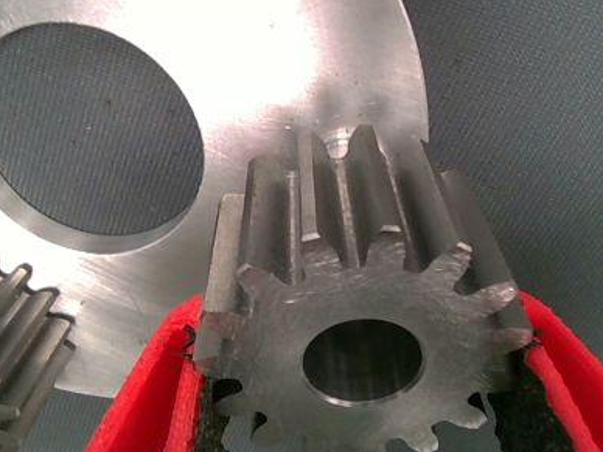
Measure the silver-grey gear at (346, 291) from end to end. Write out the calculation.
True size ≈ 4.0 cm
Edge pixels: (211, 268), (526, 323)
Apparent size = sqrt((526 - 211)^2 + (323 - 268)^2) = 320 px
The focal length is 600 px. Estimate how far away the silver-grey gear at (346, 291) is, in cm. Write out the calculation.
Distance = focal length * true size / apparent size = 600 * 4.0 / 320 = 7.5 cm
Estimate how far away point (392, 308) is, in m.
0.073
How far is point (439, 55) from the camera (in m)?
0.112
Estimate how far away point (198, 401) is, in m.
0.072
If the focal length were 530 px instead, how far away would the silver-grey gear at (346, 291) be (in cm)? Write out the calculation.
Distance = focal length * true size / apparent size = 530 * 4.0 / 320 = 6.6 cm
